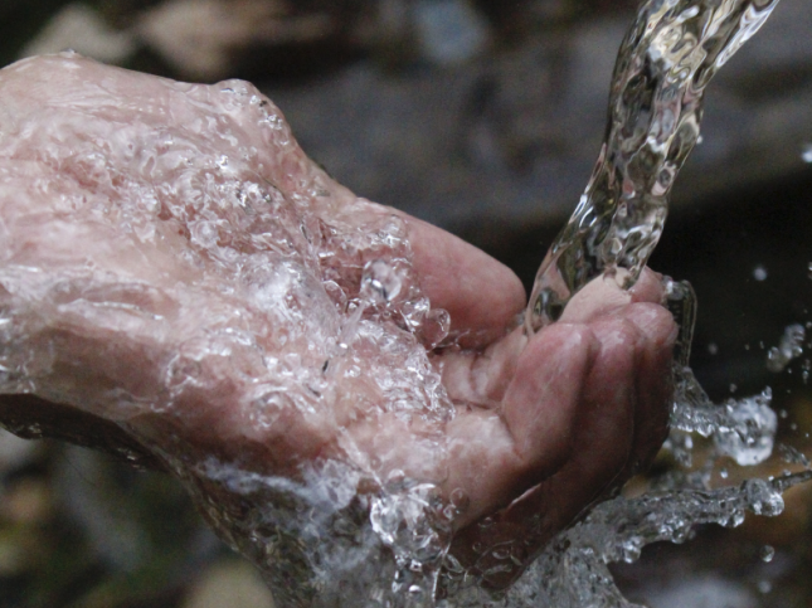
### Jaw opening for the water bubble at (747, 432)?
17 millimetres

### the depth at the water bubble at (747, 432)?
437 millimetres

